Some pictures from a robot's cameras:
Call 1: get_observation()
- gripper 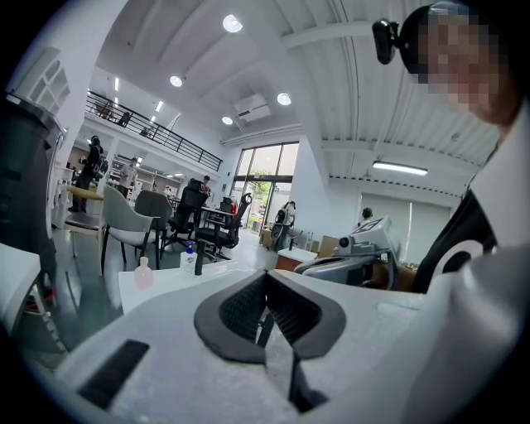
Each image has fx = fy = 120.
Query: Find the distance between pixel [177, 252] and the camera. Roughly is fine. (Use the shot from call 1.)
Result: 1.7 m
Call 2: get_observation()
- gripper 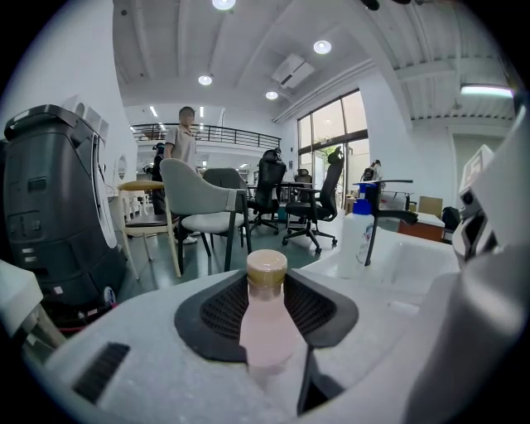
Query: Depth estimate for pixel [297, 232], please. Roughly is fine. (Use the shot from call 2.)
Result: 1.5 m
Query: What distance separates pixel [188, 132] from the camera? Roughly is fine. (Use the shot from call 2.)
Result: 1.1 m
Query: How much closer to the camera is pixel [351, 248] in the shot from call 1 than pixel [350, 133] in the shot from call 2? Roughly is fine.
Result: 3.4 m
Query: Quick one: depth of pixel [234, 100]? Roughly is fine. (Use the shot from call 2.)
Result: 5.0 m
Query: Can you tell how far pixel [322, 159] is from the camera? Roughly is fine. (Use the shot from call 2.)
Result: 5.2 m
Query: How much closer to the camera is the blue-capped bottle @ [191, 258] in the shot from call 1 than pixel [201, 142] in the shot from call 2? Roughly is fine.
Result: 4.3 m
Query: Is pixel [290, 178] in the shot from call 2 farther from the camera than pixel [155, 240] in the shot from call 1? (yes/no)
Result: yes
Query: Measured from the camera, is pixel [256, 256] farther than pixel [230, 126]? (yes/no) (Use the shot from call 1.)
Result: no
